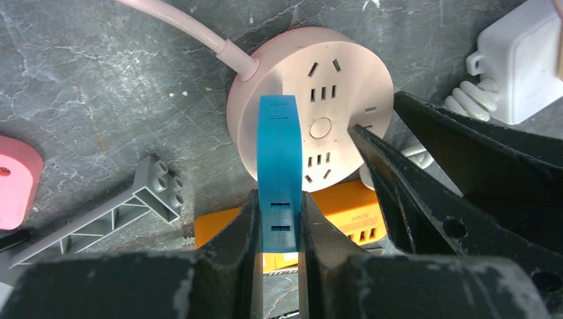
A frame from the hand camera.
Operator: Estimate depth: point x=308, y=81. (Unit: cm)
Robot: 14.8 cm
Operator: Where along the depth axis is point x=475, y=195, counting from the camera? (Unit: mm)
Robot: 173 mm
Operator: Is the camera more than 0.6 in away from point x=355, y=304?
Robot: yes
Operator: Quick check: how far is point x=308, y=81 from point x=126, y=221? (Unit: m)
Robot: 0.141 m
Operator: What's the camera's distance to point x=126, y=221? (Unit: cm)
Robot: 18.0 cm
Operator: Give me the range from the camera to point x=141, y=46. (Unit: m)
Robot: 0.147 m
